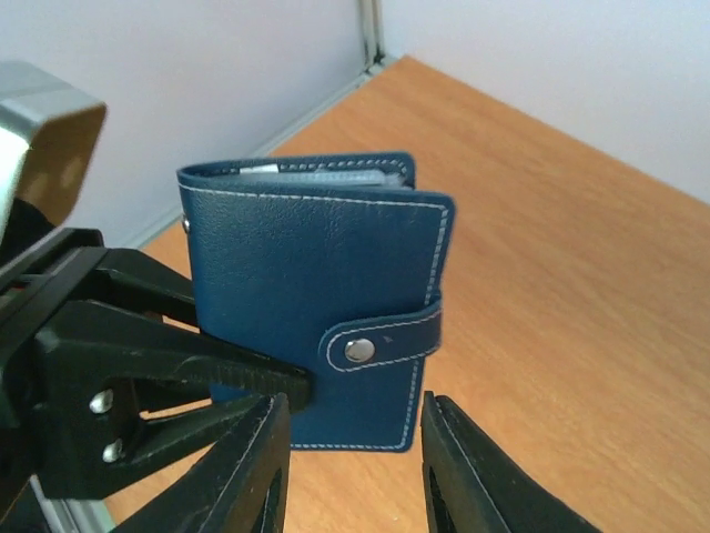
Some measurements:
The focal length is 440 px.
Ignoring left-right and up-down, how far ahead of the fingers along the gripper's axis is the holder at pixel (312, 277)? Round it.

The holder at pixel (312, 277): 5 cm.

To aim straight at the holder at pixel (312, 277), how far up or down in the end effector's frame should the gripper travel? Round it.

A correction of 1 cm up.

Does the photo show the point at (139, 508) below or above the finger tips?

In the photo, the point at (139, 508) is below the finger tips.

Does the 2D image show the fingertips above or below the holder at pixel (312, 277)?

In the 2D image, the fingertips are below the holder at pixel (312, 277).

